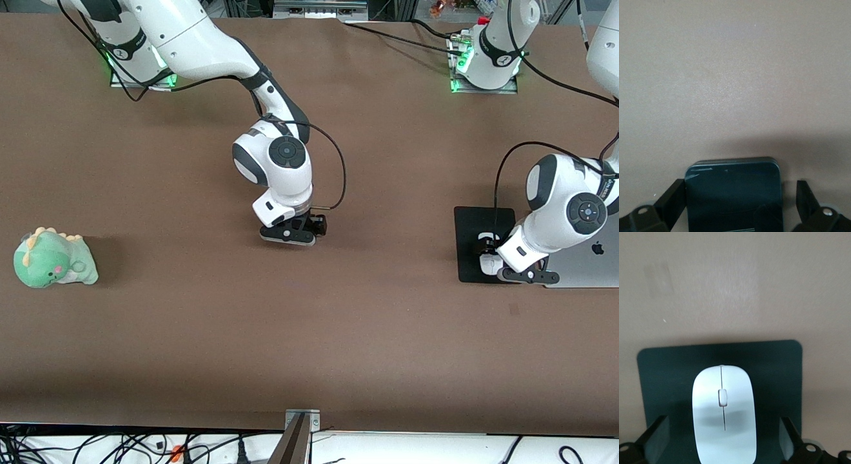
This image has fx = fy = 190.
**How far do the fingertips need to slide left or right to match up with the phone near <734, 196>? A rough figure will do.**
Left by 5 mm

